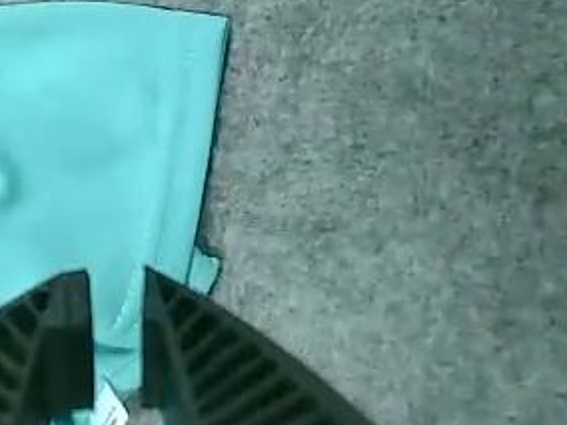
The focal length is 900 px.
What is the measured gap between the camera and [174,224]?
0.272m

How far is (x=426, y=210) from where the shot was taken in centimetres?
28.7

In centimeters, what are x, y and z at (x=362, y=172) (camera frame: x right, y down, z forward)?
(2.4, -1.3, 28.6)

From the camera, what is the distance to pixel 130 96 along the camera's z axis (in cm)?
27.6

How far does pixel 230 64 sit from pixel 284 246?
5.9 cm

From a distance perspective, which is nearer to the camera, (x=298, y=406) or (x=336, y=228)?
(x=298, y=406)

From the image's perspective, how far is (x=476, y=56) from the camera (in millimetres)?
287

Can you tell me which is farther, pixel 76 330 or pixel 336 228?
pixel 336 228

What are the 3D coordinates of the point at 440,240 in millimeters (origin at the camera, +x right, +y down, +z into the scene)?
(47, 8, 288)

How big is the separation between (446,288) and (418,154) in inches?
1.63

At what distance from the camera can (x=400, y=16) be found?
0.285m

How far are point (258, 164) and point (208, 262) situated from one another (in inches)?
1.35

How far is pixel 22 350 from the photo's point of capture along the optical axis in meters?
0.113

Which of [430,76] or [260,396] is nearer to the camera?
[260,396]

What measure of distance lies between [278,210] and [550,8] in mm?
103

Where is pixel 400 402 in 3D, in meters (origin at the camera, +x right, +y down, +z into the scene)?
(0.034, 0.057, 0.288)

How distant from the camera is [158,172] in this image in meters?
0.275

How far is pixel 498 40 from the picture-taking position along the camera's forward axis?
287 mm

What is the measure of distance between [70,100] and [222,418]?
7.46 inches

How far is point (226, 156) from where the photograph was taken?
11.13 inches

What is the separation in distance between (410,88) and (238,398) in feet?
0.639
